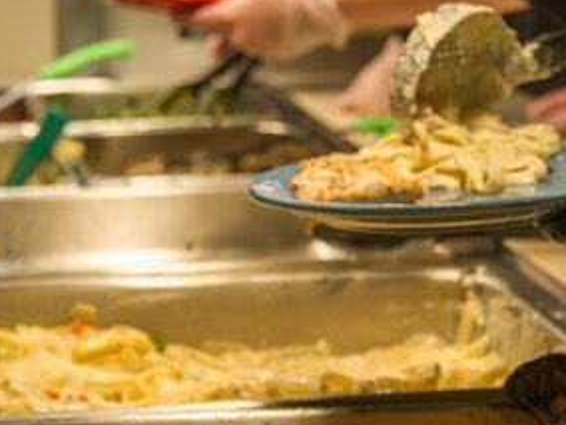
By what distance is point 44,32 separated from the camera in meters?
4.40

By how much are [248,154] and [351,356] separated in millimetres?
1213

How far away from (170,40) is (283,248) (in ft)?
6.22

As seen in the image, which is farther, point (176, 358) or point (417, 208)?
point (176, 358)

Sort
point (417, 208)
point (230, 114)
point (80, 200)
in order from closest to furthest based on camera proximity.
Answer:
point (417, 208) < point (80, 200) < point (230, 114)

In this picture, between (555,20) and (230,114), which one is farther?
(230,114)

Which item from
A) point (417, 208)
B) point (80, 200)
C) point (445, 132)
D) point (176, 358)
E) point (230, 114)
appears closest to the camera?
point (417, 208)

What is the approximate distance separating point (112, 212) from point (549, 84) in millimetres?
1758

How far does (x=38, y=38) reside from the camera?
440cm

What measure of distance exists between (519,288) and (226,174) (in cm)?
114

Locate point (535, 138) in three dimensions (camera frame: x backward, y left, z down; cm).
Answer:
(-176, -32, -9)

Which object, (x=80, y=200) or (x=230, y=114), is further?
(x=230, y=114)

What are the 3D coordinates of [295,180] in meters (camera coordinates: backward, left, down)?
(-1.58, -0.01, -0.04)

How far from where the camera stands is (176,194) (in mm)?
2680

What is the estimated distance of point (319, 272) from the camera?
7.18ft

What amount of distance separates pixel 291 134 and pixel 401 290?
3.89 ft

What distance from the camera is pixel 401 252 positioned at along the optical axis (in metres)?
2.26

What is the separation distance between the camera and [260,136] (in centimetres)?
336

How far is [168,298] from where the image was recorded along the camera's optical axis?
7.04ft

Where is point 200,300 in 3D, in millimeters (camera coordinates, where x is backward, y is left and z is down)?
(-2155, 129, 137)

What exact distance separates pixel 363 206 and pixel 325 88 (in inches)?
107

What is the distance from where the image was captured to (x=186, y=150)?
3.37 meters

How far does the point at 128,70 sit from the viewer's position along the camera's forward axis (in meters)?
4.44
